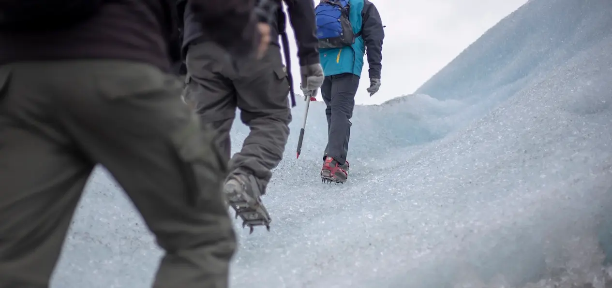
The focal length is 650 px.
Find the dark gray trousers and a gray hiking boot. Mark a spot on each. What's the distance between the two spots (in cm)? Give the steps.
Dark gray trousers: at (246, 96), depth ~ 343.6 cm
Gray hiking boot: at (246, 201), depth ~ 329.0 cm
Gap across the image ~ 54.3 cm
Depth gap = 343.6 - 329.0 = 14.6 cm
Straight-line distance = sqrt(gap across the image**2 + depth gap**2) = sqrt(54.3**2 + 14.6**2) = 56.2 cm
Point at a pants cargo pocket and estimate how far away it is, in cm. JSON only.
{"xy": [200, 165], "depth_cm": 199.7}
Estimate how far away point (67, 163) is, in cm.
205.3
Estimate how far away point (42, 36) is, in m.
1.966
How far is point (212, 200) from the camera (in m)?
2.029
